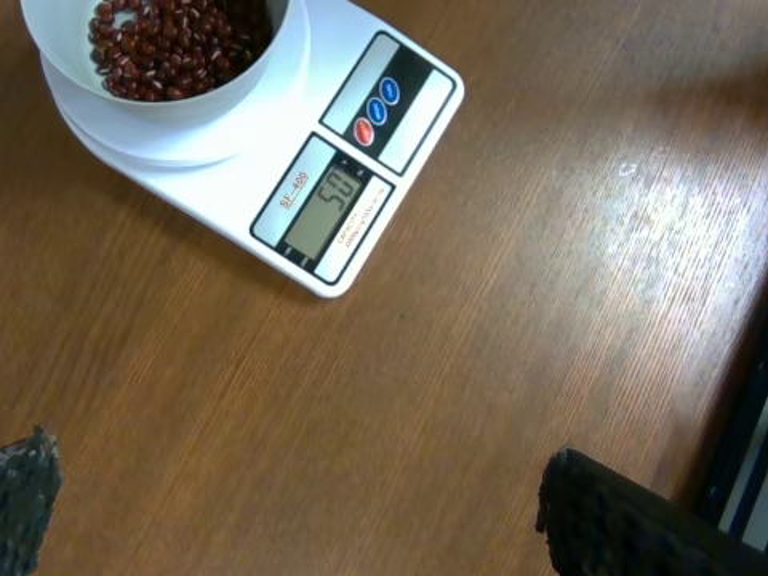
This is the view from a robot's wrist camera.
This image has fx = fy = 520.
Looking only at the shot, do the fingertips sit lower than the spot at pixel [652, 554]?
No.
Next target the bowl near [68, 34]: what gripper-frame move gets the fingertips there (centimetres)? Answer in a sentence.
11.6 centimetres to the left, 7.3 centimetres up and 20.7 centimetres forward to get there.
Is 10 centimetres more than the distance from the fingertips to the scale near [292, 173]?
no
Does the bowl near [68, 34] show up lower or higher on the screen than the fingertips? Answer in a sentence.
In the frame, the bowl near [68, 34] appears higher than the fingertips.
